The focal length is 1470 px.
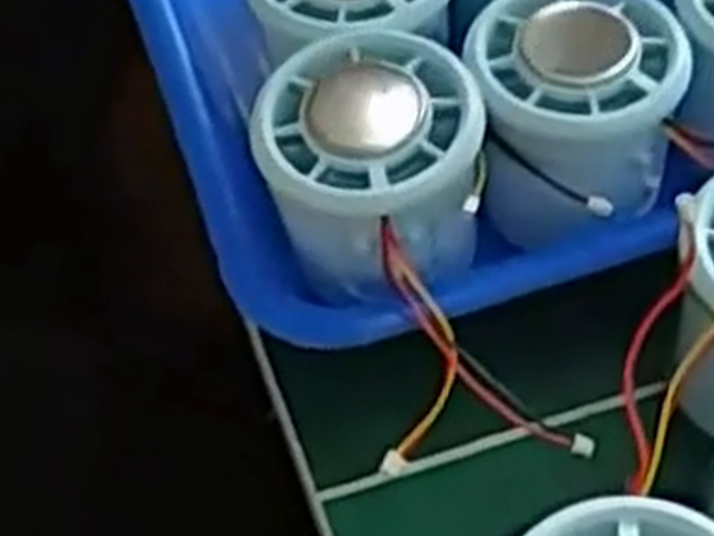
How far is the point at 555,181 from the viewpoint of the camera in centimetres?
36.8

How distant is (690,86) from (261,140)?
108 mm

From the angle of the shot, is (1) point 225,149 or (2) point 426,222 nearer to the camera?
(2) point 426,222

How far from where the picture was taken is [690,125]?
14.57 inches

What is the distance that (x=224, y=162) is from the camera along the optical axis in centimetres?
40.5

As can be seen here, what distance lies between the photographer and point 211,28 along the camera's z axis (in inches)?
17.16

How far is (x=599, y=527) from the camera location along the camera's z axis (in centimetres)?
29.3

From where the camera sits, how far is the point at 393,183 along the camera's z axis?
35.0 centimetres

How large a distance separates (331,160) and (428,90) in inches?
1.27

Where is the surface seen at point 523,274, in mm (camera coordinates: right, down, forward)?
(42, 2, 368)

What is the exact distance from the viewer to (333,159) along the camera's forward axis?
35.5 cm

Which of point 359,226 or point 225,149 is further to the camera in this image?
point 225,149

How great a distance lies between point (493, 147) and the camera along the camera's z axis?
372 millimetres

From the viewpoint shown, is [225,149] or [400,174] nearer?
[400,174]

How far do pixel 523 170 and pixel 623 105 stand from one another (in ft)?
0.10

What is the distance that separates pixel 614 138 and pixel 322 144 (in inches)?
2.81

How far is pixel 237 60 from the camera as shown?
0.43 metres

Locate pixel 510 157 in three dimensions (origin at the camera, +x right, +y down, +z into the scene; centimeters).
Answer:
(3.9, -2.8, 37.1)

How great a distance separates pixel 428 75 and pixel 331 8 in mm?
37

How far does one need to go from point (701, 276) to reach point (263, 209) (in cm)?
12.5

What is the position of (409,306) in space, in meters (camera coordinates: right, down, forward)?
(0.013, 0.009, 0.357)
